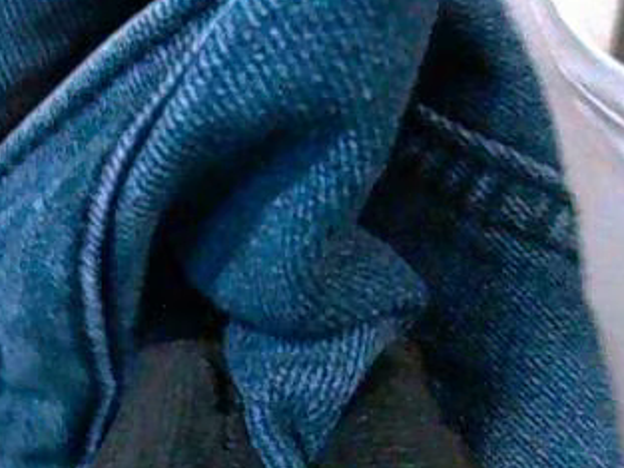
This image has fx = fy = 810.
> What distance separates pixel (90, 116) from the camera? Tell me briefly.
About 8.4 cm from the camera.
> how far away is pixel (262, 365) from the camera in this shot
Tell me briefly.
About 7.1 cm.
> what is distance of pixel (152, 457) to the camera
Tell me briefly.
Its depth is about 6.3 cm.
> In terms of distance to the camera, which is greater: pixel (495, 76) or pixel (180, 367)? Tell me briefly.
Pixel (495, 76) is deeper.
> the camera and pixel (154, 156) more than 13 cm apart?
No.
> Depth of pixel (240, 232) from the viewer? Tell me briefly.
It's roughly 7.4 cm from the lens.
